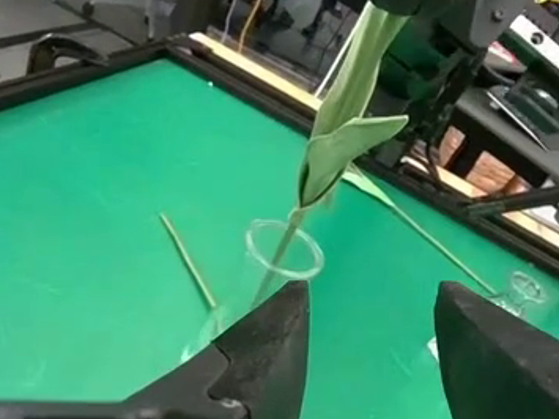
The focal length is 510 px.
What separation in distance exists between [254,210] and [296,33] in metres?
3.105

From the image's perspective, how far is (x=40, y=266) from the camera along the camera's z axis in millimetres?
392

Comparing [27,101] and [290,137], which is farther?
[290,137]

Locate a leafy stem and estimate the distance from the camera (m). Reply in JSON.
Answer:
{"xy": [337, 133], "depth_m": 0.165}

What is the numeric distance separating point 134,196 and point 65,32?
2606 millimetres

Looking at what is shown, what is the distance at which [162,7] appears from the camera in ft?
10.693

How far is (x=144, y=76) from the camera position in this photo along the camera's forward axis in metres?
0.704

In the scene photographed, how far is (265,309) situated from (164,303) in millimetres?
336

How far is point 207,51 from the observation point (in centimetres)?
81.9

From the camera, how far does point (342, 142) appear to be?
16.8 cm

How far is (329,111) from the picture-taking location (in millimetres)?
181

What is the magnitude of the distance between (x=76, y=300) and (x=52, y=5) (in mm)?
3036

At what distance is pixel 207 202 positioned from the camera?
535mm

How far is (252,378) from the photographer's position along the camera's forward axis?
0.215 ft

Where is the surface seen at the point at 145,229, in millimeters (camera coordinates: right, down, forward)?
(-119, 18, 467)

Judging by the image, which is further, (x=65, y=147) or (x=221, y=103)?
(x=221, y=103)

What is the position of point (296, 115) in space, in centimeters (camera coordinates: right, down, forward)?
(2.7, -14.0, 76.6)

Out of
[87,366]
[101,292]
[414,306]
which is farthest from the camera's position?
[414,306]
